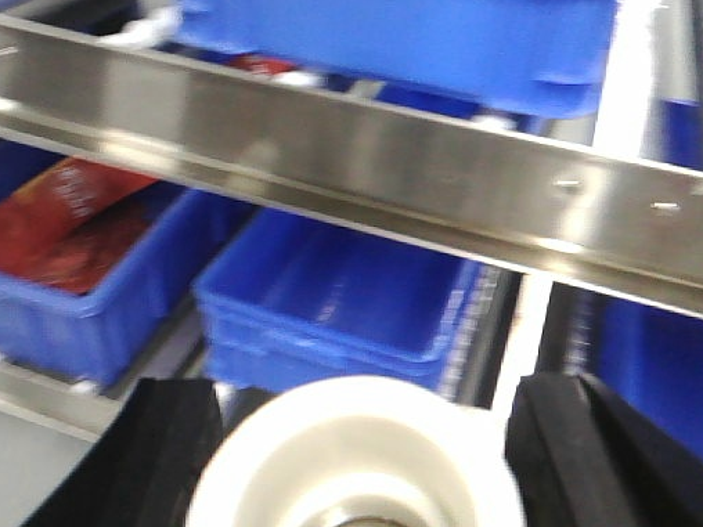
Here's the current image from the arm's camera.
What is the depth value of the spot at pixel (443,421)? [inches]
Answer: 4.4 inches.
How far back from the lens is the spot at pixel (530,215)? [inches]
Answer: 17.8 inches.
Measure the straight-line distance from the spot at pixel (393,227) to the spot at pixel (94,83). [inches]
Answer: 9.7 inches.
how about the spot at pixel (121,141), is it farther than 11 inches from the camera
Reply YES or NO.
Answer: YES.
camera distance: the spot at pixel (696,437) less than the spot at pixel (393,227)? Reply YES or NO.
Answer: NO.
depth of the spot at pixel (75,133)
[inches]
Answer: 21.6 inches.
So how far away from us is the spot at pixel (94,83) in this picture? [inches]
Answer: 20.0 inches.
